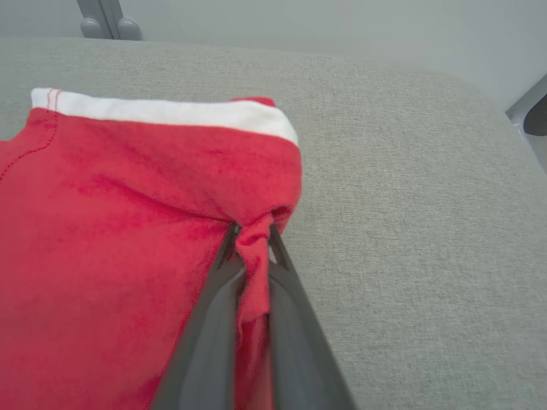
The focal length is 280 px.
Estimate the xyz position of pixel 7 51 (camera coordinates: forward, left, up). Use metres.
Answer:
(0.218, 0.239, 0.140)

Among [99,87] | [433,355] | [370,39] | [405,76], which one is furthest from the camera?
[370,39]

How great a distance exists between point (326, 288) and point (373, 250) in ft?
0.14

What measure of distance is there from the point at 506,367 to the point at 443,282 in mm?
55

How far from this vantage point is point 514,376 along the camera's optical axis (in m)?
0.17

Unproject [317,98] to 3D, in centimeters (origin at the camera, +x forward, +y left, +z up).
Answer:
(24.9, -3.8, 9.2)

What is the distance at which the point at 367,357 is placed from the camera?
0.15 m

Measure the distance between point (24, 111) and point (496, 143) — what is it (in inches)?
15.67

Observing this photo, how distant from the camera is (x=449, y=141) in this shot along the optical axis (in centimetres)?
25.7

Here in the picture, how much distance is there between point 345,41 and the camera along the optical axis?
57.0cm

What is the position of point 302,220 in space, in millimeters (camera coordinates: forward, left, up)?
(185, -19, -10)

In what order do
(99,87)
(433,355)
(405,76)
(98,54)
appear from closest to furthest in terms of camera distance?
(433,355) < (99,87) < (98,54) < (405,76)

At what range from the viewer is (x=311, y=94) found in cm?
25.1

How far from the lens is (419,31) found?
0.57 metres

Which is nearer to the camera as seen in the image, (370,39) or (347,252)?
(347,252)

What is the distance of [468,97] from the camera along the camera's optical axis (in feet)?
1.00

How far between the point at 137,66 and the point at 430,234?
268mm

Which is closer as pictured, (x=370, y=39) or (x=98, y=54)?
(x=98, y=54)

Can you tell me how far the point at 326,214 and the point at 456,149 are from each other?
0.15 metres

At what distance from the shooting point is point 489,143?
0.27 metres

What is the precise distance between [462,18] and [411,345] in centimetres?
64.1

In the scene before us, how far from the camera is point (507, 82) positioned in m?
0.69
